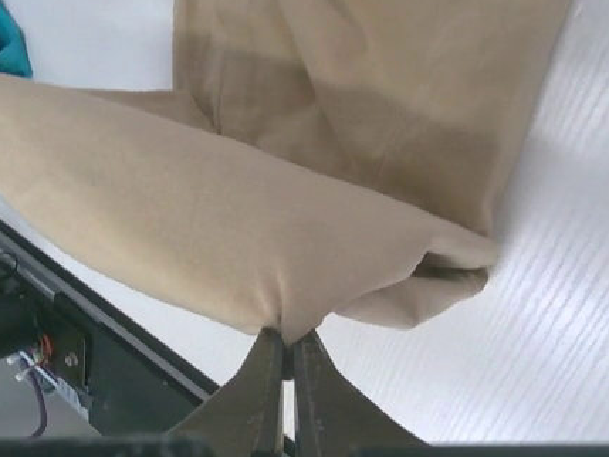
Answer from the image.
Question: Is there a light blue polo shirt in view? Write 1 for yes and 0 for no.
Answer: 0

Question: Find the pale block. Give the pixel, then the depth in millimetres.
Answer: I can't tell, because I don't see any pale block.

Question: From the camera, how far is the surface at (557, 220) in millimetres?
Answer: Approximately 258 mm.

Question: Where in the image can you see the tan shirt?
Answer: (378, 53)

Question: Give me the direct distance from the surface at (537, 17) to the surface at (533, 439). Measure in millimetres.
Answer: Approximately 207 mm.

